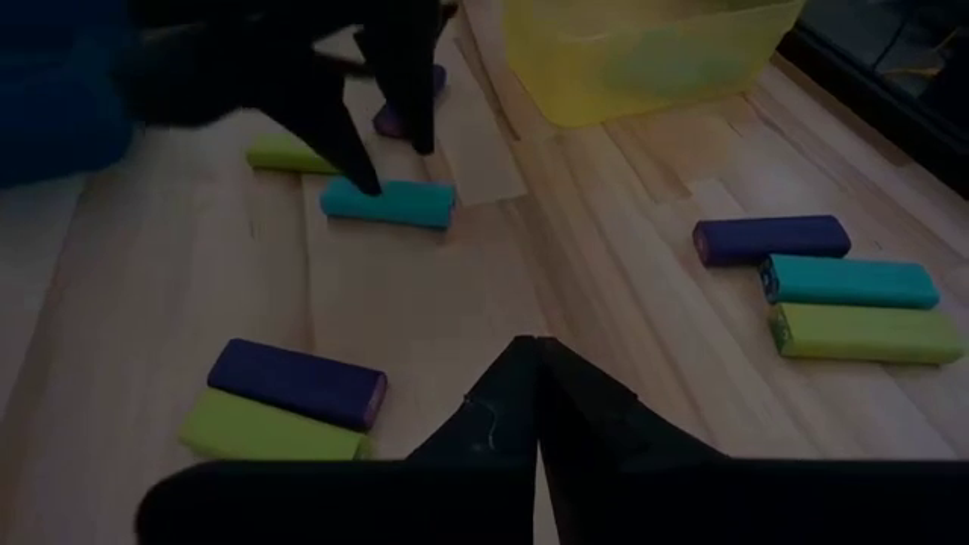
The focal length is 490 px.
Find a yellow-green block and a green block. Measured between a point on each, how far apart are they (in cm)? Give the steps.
Yellow-green block: pixel (897, 335), depth ≈ 22.1 cm
Green block: pixel (277, 152), depth ≈ 30.9 cm
Offset across the image ≈ 33.5 cm
Depth offset = 30.9 - 22.1 = 8.8 cm
Distance = √(offset across the image² + depth offset²) = √(33.5² + 8.8²) = 34.6 cm
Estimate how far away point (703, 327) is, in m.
0.24
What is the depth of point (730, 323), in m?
0.24
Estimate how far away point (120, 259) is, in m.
0.28
